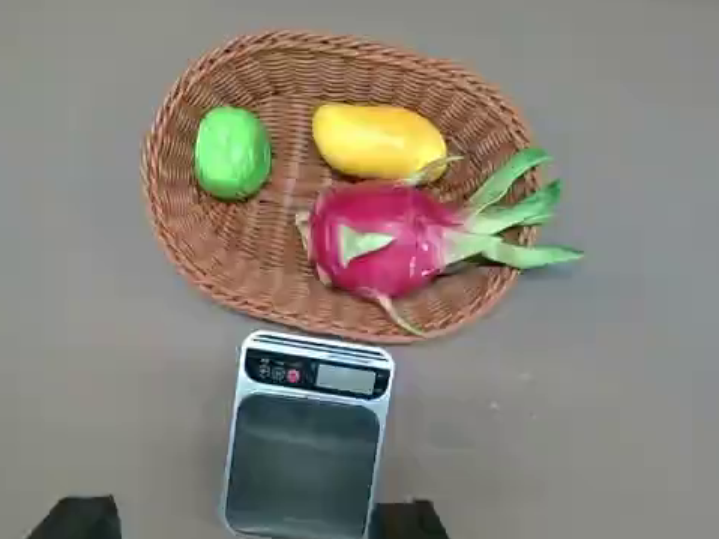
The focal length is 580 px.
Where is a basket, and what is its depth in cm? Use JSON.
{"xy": [197, 248], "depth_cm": 53.5}
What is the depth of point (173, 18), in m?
0.553
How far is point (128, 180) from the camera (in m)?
0.571
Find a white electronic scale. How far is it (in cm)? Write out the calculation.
Pixel: (305, 439)
Edge pixels: (229, 429), (380, 449)
Span in the image = sqrt((380 - 229)^2 + (449 - 429)^2) = 152 px
True span: about 14.6 cm
Distance = focal length * true span / span in the image = 580 * 14.6 / 152 = 55.7 cm
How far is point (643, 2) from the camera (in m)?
0.529
